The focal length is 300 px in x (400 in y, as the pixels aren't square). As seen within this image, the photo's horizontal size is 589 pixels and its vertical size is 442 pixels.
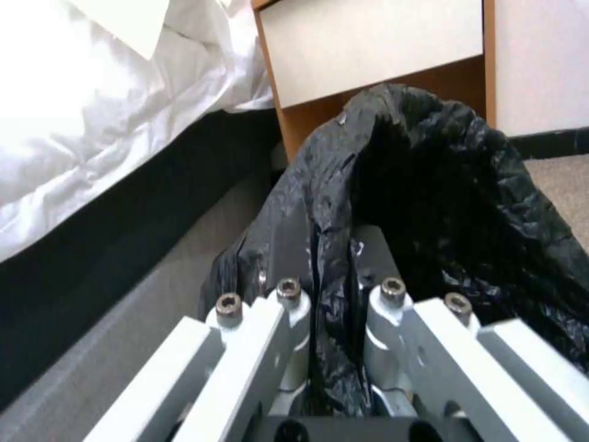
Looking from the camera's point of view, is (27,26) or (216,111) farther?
(216,111)

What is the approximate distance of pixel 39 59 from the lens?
33.9 cm

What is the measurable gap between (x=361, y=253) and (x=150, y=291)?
48.4 centimetres

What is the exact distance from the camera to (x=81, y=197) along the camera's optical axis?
38.4 cm

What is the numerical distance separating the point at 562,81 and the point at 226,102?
75.2 cm

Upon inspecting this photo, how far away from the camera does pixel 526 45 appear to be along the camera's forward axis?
26.69 inches

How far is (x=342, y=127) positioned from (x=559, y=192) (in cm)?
73.2

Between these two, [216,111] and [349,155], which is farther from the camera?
[216,111]

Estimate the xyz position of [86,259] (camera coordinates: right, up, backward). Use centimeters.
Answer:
(-28.4, -4.0, -41.2)

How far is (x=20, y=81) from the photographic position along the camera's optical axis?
0.323 m

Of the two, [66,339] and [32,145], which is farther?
[66,339]

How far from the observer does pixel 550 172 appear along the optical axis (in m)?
0.689

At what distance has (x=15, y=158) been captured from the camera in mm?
317

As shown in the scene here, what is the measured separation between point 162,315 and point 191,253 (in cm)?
11.2

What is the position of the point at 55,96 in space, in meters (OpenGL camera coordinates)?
(-0.277, 0.109, -0.348)

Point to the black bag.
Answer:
(430, 185)

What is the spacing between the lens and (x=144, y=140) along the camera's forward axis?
0.442 m

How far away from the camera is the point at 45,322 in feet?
1.230
